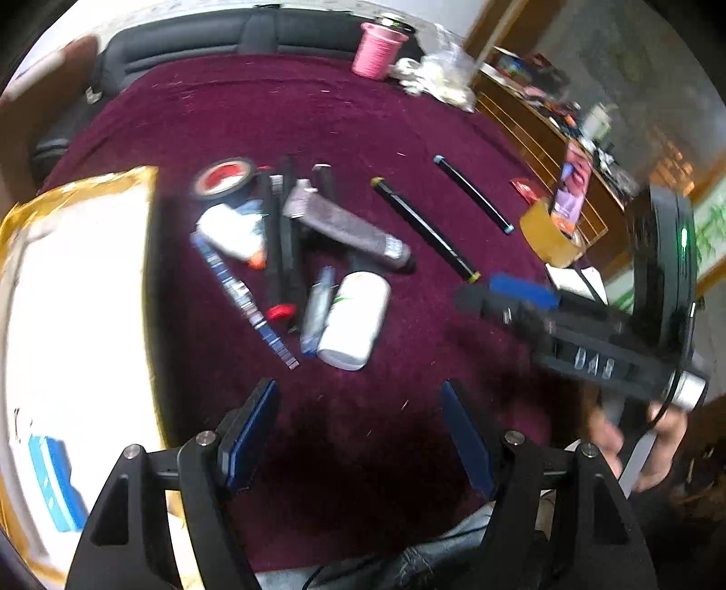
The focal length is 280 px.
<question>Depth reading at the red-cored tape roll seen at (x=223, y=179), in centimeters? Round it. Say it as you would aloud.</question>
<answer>twenty-one centimetres</answer>
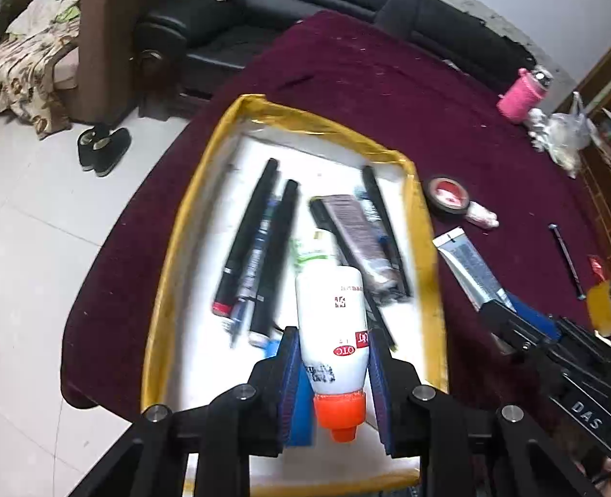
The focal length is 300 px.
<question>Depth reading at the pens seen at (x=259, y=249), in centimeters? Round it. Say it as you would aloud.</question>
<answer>twenty-one centimetres</answer>
